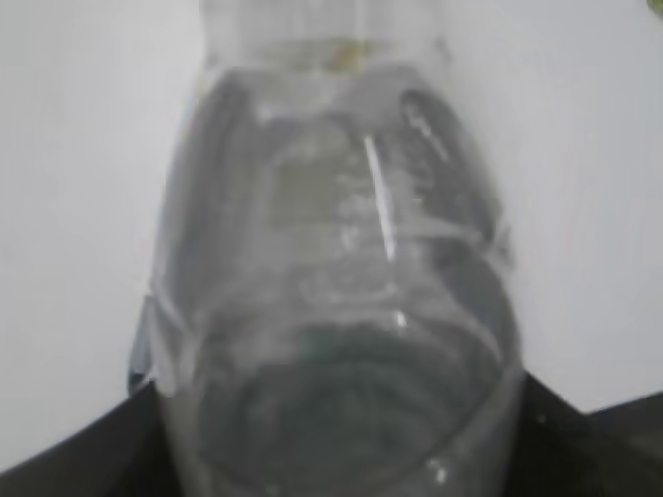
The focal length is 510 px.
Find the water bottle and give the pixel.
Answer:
(332, 312)

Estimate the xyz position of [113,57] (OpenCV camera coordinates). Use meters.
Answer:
(-0.091, -0.072, 0.214)

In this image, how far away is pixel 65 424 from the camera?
265 mm

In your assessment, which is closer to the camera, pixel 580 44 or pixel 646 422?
pixel 580 44

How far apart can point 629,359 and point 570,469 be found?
0.263 metres

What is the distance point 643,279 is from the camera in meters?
0.274

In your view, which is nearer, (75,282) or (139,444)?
(139,444)

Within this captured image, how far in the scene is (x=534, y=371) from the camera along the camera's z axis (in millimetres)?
284

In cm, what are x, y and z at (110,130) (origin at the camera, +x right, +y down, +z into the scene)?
(-9.6, -4.3, 22.3)

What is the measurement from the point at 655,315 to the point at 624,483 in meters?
0.261

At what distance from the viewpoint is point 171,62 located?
8.52 inches

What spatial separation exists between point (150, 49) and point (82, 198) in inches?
2.88

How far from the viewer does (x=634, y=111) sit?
0.245m

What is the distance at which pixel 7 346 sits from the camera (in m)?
0.249

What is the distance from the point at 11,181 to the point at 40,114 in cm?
3.4

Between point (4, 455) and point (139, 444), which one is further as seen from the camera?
point (4, 455)

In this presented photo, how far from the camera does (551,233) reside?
0.853 ft

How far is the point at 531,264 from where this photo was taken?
0.867ft
